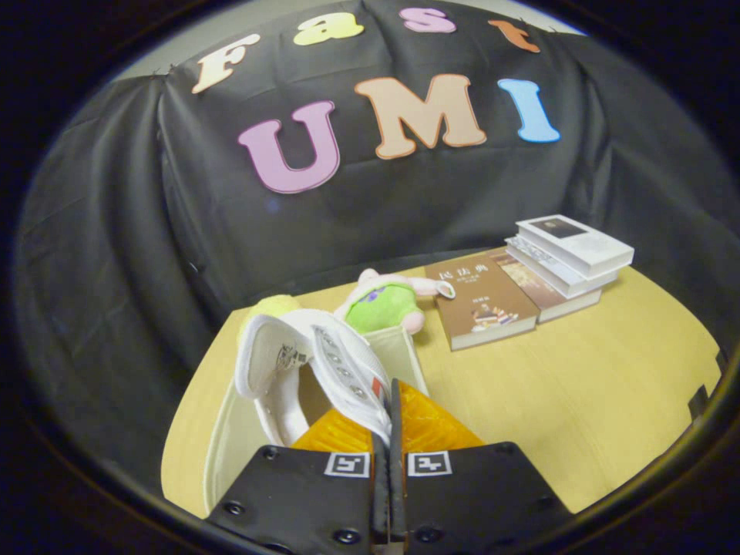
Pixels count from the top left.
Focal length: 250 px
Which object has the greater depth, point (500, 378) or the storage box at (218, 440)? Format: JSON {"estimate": "point (500, 378)"}
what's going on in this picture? a gripper is holding a white cap over a pale storage box on a wooden table, with a plush toy and some books nearby and colourful letters on a black cloth behind.
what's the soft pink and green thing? a plush toy
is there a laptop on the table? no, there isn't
